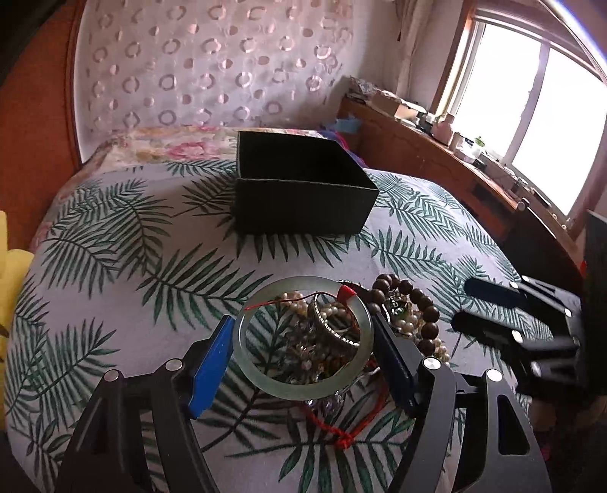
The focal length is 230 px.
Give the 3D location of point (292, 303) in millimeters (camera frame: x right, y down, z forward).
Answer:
(-8, 32, 165)

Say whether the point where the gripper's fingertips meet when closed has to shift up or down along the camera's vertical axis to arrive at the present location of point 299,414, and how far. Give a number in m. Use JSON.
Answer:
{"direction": "down", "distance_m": 0.058}

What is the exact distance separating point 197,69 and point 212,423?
2.09m

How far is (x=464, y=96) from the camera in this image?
4.184 feet

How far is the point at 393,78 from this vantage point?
155.9 centimetres

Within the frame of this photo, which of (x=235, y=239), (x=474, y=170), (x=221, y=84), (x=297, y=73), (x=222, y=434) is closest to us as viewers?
(x=222, y=434)

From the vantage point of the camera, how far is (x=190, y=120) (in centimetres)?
154.5

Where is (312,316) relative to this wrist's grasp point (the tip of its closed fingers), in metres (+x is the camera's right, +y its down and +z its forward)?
(0.006, 0.001, 0.010)

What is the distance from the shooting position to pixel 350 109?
1821mm

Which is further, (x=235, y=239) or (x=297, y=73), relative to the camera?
(x=297, y=73)

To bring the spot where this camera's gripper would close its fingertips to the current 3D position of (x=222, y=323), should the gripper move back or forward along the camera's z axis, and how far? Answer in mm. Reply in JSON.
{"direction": "back", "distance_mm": 25}

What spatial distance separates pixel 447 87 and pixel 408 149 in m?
0.82

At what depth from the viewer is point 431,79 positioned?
1338 mm

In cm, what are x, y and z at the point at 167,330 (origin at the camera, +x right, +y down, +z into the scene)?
(-9.1, 4.8, 13.1)

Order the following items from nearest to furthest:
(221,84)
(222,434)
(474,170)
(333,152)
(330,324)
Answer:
(222,434), (330,324), (333,152), (474,170), (221,84)

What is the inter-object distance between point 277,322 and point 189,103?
2044 millimetres

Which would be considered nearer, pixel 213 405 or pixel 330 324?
pixel 213 405

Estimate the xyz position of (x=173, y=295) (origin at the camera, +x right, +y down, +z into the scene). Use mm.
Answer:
(-94, 28, 149)

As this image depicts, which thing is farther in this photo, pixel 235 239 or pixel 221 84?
pixel 221 84

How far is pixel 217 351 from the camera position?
0.09 meters

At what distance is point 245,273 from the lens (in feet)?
0.58

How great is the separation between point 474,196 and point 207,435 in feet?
4.76

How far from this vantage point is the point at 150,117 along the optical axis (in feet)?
4.44

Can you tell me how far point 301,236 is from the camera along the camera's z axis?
8.69 inches

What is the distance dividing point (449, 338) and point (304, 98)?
218.3cm

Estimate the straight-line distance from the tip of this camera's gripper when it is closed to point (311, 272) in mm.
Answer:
68

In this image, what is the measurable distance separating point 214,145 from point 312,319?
3.672ft
